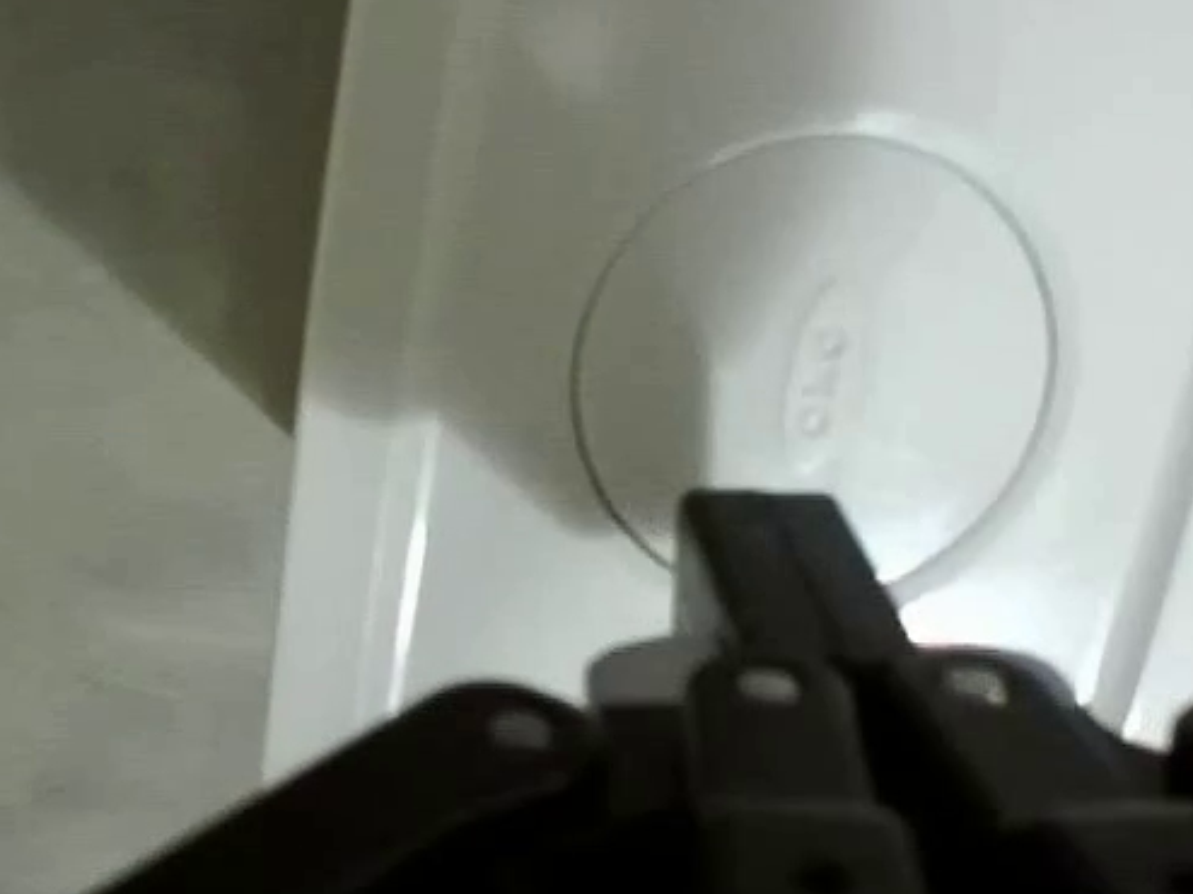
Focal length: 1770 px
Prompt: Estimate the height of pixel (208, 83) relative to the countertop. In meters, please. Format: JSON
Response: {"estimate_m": 0.000}

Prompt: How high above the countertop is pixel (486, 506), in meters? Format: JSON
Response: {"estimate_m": 0.152}

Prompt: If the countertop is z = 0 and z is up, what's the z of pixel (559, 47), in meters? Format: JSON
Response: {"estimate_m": 0.149}

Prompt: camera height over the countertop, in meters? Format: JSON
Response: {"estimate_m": 0.333}

